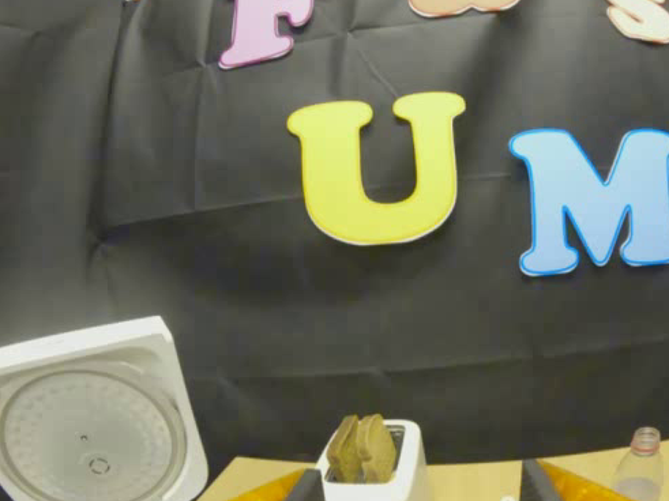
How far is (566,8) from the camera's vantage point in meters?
0.72

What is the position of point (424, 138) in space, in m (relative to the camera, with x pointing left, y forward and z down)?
(-0.170, 0.821, -0.255)

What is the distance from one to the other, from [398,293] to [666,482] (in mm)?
656

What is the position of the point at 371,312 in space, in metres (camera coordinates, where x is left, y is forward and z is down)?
(-0.072, 0.859, 0.141)

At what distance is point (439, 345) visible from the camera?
82.8 centimetres

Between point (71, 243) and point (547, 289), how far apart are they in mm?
1049

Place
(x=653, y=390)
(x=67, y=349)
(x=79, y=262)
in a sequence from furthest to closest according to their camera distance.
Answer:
(x=79, y=262) → (x=653, y=390) → (x=67, y=349)

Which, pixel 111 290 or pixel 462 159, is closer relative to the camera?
pixel 462 159

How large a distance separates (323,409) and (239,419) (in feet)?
0.72

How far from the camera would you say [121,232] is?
3.227ft

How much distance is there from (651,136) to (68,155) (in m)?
1.30

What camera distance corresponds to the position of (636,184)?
704 millimetres

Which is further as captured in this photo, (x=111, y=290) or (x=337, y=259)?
(x=111, y=290)

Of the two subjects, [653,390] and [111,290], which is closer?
[653,390]

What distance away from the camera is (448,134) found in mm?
808

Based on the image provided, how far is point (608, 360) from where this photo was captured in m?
0.72

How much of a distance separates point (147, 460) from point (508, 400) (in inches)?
27.53

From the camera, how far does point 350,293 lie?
866mm

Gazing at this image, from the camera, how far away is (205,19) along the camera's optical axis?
947mm

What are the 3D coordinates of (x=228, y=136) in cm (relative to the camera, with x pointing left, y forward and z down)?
(24.4, 92.6, -28.8)

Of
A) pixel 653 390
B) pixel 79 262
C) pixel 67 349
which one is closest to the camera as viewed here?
pixel 67 349

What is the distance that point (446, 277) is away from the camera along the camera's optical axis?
2.690ft

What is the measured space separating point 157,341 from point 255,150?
61.7 cm
